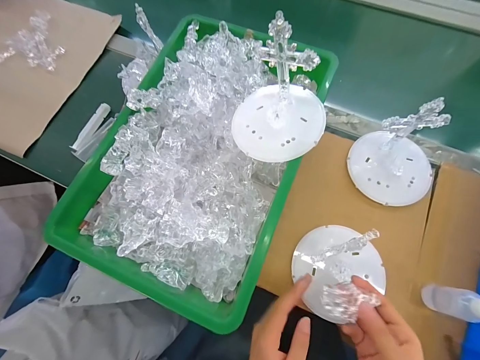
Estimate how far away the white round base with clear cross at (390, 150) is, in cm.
32.8
